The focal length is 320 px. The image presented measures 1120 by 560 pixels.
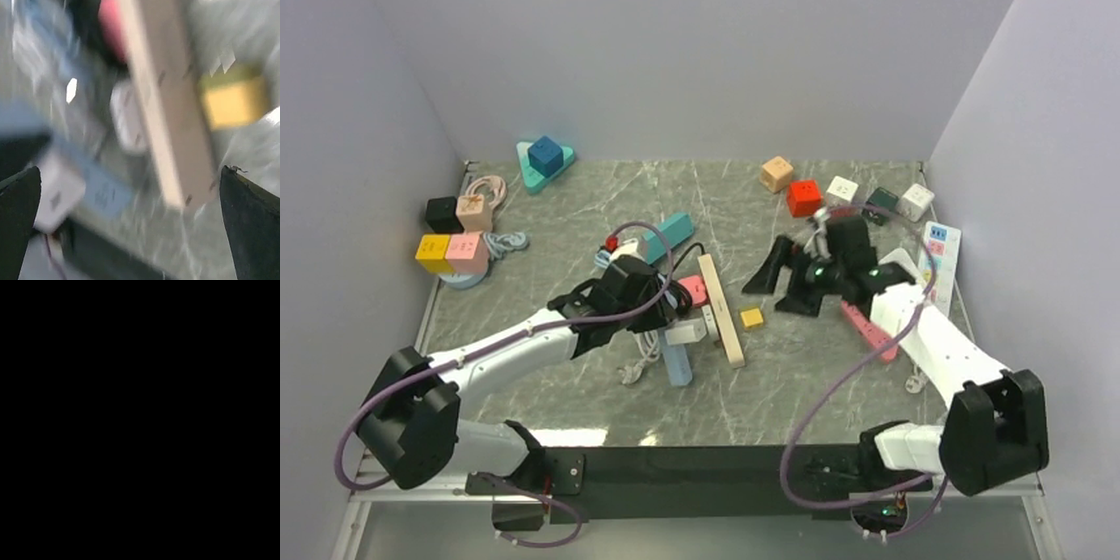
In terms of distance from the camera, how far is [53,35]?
32.7cm

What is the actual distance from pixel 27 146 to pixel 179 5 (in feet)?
0.633

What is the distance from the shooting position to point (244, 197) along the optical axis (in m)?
0.111

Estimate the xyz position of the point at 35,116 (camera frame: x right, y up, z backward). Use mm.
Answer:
(-102, 24, -311)

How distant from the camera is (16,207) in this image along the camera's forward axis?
122 mm

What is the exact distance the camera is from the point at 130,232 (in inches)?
17.73

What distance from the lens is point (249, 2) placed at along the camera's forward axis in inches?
9.43

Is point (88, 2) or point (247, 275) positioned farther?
point (88, 2)

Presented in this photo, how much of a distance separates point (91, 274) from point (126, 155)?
0.286m

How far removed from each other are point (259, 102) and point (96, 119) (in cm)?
23.6

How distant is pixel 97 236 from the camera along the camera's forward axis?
0.520 metres

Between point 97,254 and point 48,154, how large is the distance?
29.1 centimetres

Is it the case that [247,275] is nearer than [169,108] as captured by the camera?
Yes

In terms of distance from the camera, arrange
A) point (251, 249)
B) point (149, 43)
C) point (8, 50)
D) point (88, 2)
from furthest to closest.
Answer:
point (8, 50), point (88, 2), point (149, 43), point (251, 249)

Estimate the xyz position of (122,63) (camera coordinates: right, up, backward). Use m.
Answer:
(-0.019, 0.081, -0.336)

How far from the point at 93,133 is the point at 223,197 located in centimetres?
31.7

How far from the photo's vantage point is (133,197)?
16.56 inches

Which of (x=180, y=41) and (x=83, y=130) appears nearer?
(x=180, y=41)

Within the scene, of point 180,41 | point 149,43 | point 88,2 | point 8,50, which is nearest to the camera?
point 149,43

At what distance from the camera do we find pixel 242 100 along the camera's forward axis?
0.241 m

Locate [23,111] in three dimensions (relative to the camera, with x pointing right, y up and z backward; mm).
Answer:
(-113, 28, -304)

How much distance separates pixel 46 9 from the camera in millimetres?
330

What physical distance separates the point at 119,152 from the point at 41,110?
0.189m
